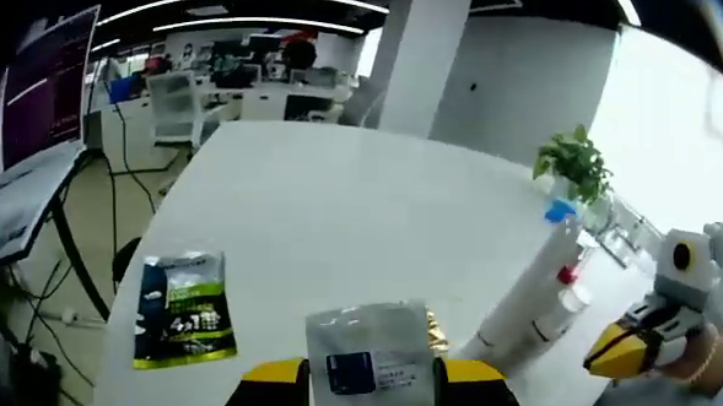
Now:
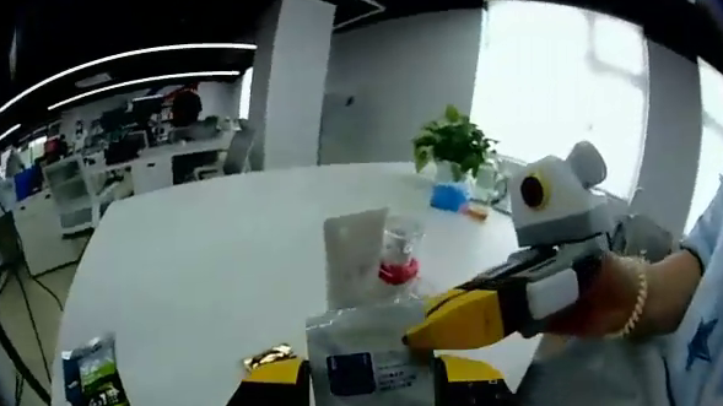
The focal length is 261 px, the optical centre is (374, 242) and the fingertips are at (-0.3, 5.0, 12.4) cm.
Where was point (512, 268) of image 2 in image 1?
[649, 313]
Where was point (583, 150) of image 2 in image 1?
[717, 234]
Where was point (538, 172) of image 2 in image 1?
[690, 244]
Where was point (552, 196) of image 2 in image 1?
[694, 267]
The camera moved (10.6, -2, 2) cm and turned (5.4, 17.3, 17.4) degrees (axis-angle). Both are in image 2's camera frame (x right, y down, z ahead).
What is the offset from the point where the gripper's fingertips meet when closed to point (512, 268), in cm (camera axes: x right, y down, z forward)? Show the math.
In image 1: (649, 313)
Lens distortion: too large to triangulate
Depth by eye ≈ 15.9 cm
Right of the camera ≈ 9.4 cm
Down from the camera ≈ 1.8 cm
From the fingertips = (right, down, depth) - fingertips = (9.4, 1.8, 15.9) - (-0.3, 5.0, 12.4) = (9.7, -3.2, 3.5) cm
If I closed now, would that point be between the fingertips? no
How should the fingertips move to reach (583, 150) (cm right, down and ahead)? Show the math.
In image 1: (717, 234)
Lens distortion: too large to triangulate
Depth by eye ≈ 13.2 cm
Right of the camera ≈ 14.9 cm
Down from the camera ≈ -6.5 cm
From the fingertips = (right, down, depth) - fingertips = (14.9, -6.5, 13.2) - (-0.3, 5.0, 12.4) = (15.2, -11.5, 0.8) cm
If I closed now, would that point be between the fingertips? no
